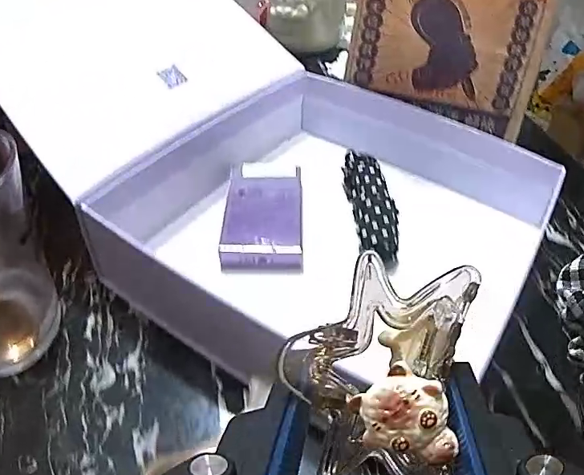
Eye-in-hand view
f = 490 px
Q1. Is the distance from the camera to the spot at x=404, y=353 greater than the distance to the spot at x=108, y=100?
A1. no

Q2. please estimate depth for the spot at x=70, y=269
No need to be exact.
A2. about 302 mm

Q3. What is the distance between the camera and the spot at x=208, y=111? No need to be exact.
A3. about 326 mm

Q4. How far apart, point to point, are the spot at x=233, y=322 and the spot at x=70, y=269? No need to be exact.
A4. about 148 mm

